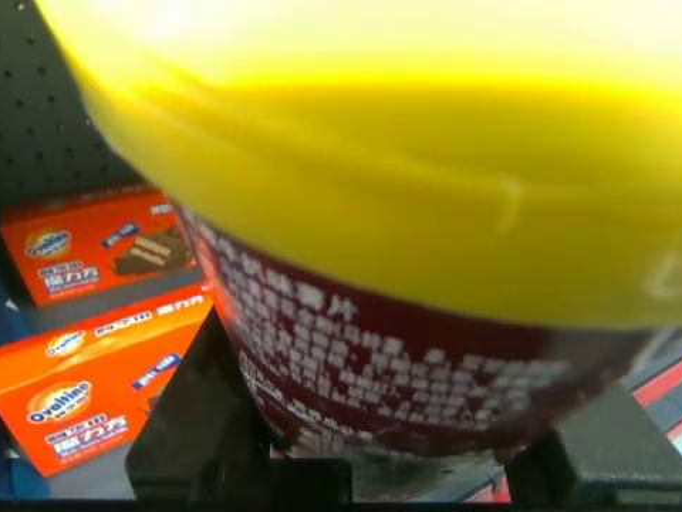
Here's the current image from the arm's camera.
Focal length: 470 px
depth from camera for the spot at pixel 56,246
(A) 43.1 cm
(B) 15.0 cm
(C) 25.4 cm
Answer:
A
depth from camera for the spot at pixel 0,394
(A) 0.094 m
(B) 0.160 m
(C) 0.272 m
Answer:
C
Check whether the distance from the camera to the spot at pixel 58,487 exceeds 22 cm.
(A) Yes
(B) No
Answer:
A
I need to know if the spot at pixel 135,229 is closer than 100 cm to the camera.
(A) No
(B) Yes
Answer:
B
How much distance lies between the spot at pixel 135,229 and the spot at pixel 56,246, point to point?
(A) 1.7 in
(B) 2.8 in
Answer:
B
